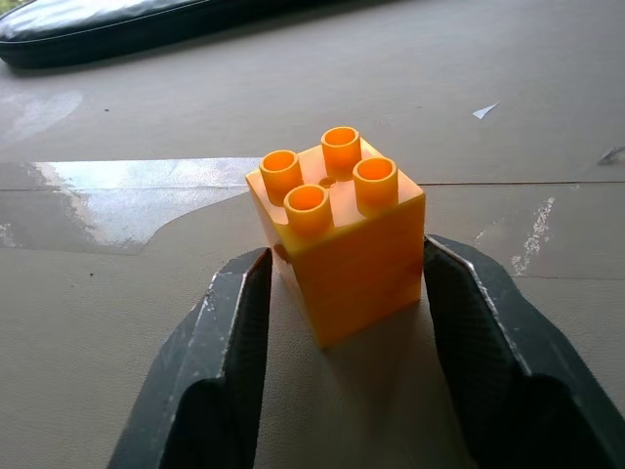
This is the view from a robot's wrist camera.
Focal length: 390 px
1. At what distance from the camera does the spot at pixel column 357, row 286 appear? I need it in mm.
94 mm
2. Give me the range from the camera to the spot at pixel column 404, row 430. I need it in mm.
82 mm
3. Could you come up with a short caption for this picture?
Orange toy brick between gripper fingers
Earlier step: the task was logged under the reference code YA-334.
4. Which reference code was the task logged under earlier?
The task was logged under YA-334.
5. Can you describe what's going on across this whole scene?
Two dark gripper fingers sit on either side of an orange toy brick with four round studs on top. The brick rests on a worn grey surface with a seam, a shiny strip and some scuff marks. Part of a dark, shiny-topped object shows at the upper left.
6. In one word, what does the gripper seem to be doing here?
Grasping
7. Given the spot at pixel column 541, row 157 and the yellow cube seen at column 338, row 244, return the one closer to the camera.
the yellow cube seen at column 338, row 244
